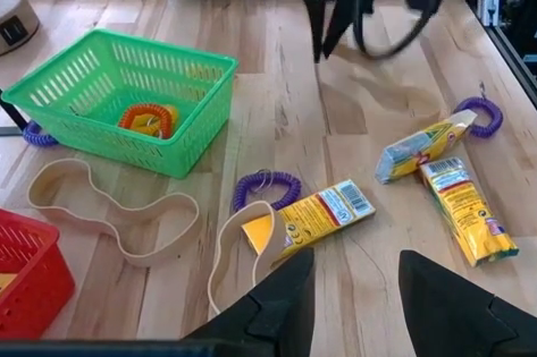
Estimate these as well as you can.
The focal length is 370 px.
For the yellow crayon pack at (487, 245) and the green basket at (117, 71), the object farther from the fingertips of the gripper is the green basket.
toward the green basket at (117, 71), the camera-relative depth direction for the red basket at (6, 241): farther
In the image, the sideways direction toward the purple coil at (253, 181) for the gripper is left.
